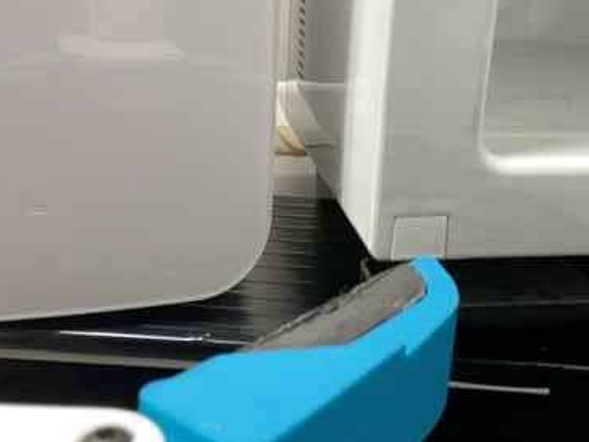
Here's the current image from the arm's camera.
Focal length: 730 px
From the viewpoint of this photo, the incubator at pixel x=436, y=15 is 22.8 centimetres away.
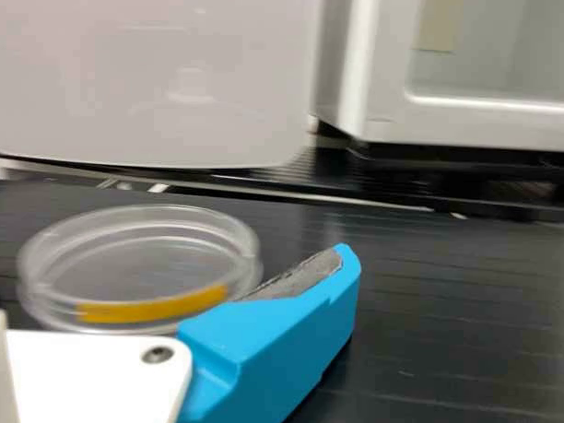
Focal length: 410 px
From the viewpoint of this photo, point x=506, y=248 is 24.6 centimetres away.
